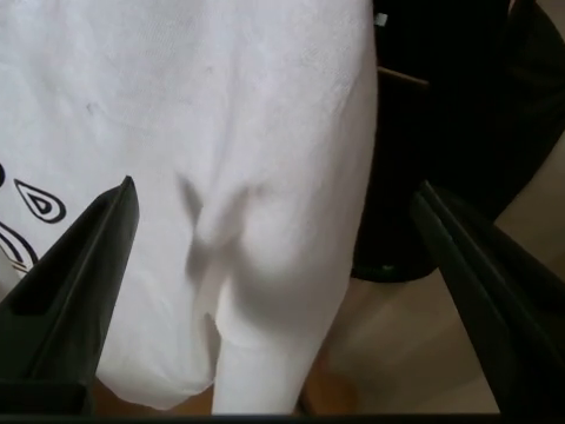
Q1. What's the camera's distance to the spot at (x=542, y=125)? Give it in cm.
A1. 41.6

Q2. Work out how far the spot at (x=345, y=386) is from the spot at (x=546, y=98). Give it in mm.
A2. 950

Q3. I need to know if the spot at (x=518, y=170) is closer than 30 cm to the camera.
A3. nope

